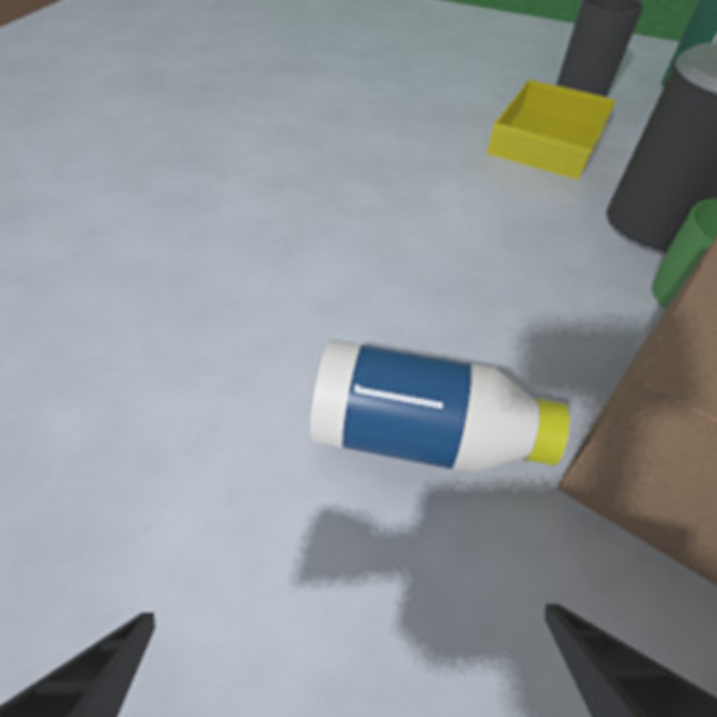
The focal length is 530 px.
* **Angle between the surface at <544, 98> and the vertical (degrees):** 0 deg
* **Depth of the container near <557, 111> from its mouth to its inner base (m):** 0.024 meters
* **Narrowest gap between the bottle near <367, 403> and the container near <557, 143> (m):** 0.258 meters
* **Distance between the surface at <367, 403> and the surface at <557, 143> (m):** 0.315 meters
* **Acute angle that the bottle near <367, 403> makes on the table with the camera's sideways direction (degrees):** 11 deg
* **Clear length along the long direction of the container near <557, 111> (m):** 0.092 meters
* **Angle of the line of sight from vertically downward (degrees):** 41 deg
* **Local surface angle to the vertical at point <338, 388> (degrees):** 59 deg
